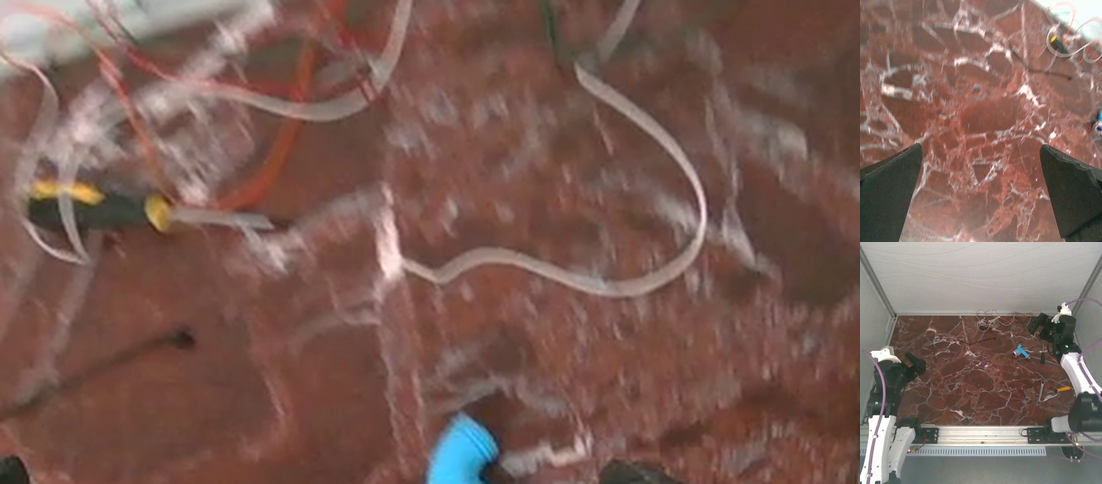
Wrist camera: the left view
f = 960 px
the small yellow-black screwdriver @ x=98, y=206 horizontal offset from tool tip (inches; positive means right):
-4
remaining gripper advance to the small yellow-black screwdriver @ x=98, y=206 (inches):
11
